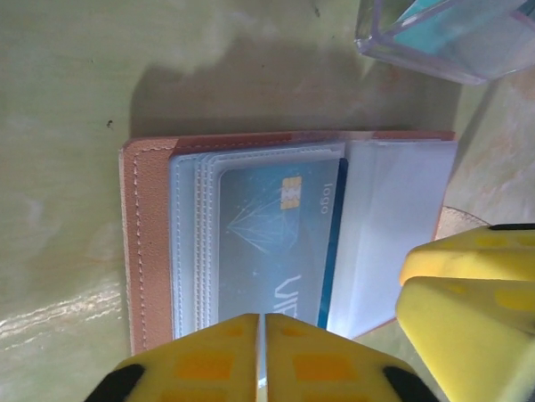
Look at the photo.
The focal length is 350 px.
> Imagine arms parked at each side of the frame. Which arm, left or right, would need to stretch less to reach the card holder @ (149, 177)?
left
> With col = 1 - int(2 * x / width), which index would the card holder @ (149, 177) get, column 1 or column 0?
column 1
